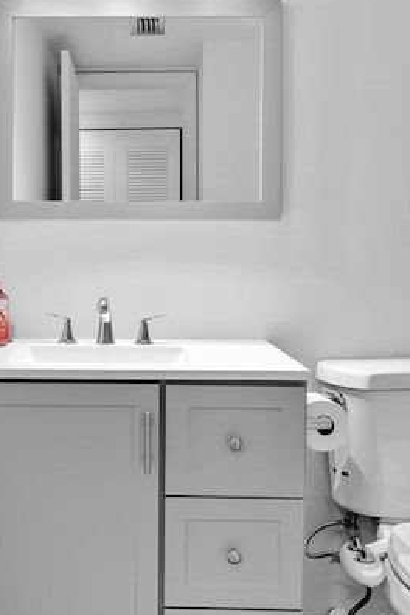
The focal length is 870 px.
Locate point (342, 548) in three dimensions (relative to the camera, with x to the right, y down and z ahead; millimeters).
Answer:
(377, 673, 2491)

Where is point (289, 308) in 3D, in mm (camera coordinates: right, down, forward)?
(247, 1, 2624)

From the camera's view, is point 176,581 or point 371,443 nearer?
point 176,581

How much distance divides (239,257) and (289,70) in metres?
0.57

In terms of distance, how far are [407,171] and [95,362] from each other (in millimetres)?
1083

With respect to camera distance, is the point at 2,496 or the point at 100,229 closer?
the point at 2,496

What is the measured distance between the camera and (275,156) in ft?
8.45

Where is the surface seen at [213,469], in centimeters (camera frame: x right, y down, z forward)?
(2, 37, 202)

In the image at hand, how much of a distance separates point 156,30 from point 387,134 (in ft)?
2.46

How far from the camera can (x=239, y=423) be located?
6.62 feet

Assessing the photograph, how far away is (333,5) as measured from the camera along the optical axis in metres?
2.59

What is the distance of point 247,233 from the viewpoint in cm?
261

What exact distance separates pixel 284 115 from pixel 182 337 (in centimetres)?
73

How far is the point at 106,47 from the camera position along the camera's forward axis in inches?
99.5

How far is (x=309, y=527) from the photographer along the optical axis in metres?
2.63

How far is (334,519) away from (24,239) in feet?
4.07

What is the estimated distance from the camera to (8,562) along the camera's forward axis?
6.46 feet

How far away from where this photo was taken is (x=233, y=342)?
8.50ft

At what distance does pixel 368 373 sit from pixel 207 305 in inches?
20.4

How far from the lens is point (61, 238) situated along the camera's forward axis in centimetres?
256
